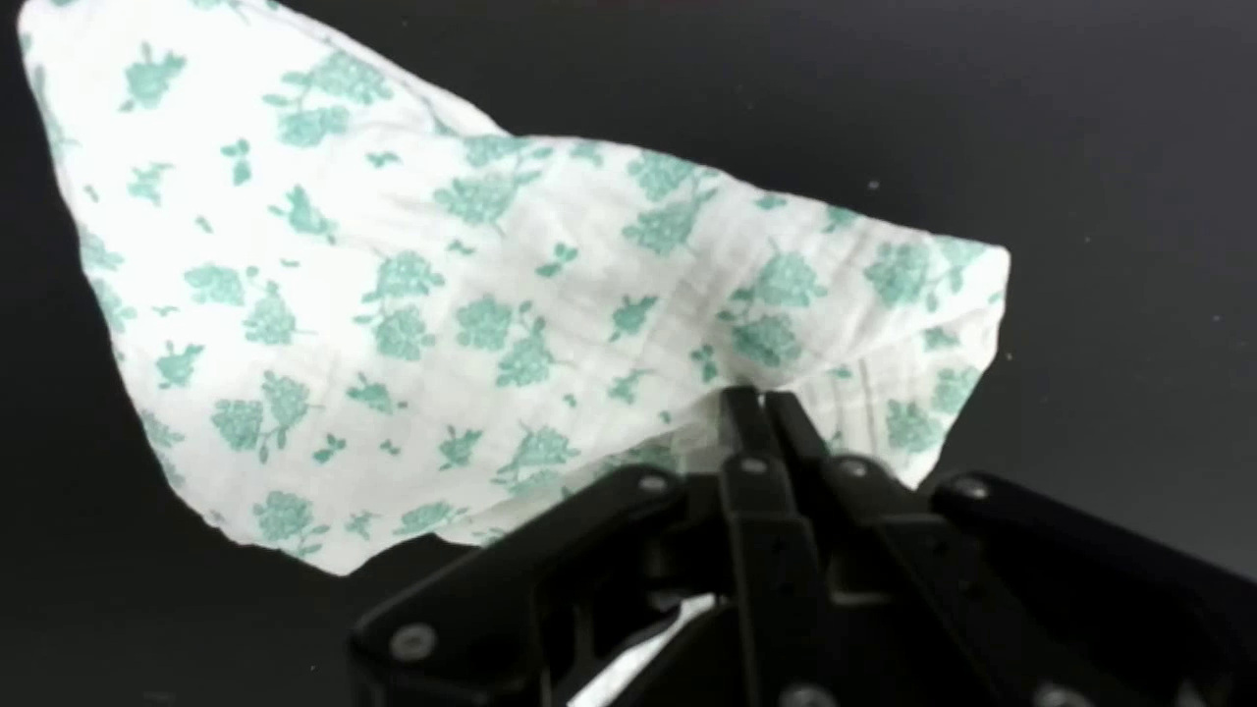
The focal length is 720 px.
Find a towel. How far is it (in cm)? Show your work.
Pixel: (394, 294)
Edge pixels: (381, 552), (522, 137)
Size in the image = √((522 - 381)² + (552 - 137)²) = 438 px
True size ≈ 10.9 cm
Distance = focal length × true size / size in the image = 720 × 10.9 / 438 = 17.9 cm
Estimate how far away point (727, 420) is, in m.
0.154
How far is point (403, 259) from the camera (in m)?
0.163
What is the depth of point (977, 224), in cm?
18.4
